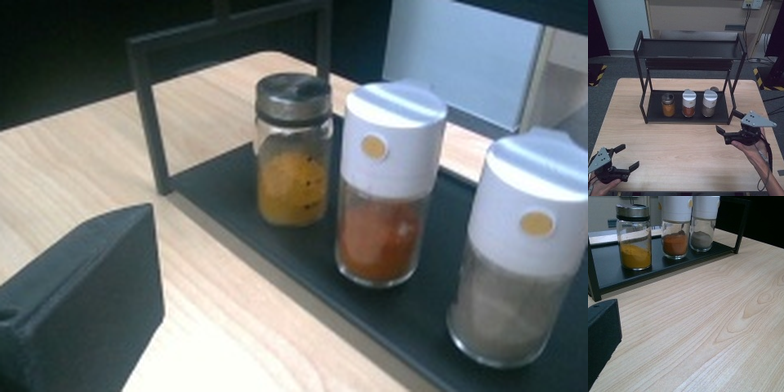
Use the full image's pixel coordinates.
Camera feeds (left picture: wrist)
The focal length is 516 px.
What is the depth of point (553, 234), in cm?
26.0
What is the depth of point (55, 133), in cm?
58.1
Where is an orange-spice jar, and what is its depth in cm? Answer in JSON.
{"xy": [385, 185], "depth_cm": 32.0}
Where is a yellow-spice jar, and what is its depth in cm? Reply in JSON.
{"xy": [294, 150], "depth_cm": 39.8}
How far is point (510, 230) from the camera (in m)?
0.27
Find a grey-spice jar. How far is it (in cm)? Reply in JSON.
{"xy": [528, 251], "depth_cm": 26.8}
